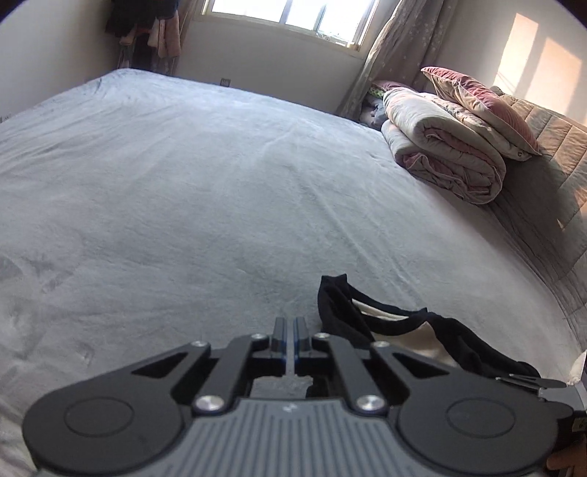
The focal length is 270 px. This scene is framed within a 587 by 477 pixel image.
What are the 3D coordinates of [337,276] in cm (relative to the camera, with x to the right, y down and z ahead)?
(6.8, 2.4, 38.4)

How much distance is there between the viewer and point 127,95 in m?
0.780

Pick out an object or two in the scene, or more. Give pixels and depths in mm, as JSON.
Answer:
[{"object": "sweatshirt", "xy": [403, 334], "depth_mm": 325}, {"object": "pillow", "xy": [477, 98], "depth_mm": 759}]

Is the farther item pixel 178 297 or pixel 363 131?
pixel 363 131

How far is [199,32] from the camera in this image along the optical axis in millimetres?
1641

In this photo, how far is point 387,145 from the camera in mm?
1151

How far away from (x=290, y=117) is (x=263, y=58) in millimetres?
1459

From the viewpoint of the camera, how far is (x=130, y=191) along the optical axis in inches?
15.05

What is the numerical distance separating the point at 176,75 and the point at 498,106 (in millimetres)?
2404

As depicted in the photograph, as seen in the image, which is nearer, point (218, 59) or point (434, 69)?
point (434, 69)

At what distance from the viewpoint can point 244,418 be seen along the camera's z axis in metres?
0.055

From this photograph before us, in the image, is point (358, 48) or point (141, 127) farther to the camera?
point (358, 48)

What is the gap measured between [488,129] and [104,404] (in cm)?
121.5

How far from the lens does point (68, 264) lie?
0.253 meters

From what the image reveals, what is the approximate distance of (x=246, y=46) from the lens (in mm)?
1776

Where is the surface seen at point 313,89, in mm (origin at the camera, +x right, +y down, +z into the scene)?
(211, -1468, 2050)

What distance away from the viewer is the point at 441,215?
27.87 inches

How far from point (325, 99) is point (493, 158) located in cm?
168.8
